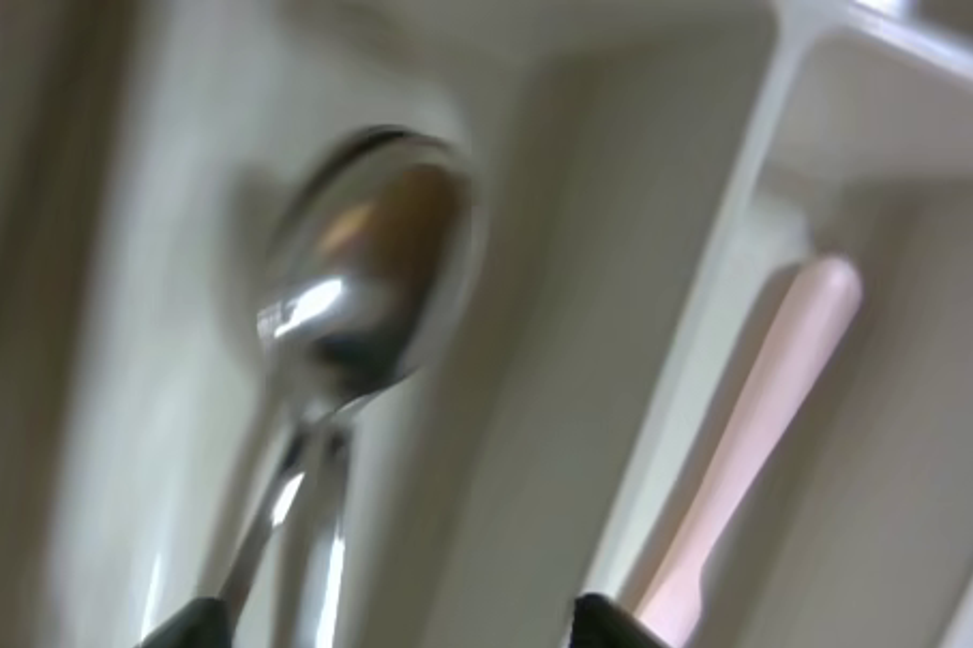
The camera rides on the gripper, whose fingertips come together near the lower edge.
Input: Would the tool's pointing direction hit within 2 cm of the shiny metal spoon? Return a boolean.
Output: false
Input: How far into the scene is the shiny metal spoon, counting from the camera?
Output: 14.3 cm
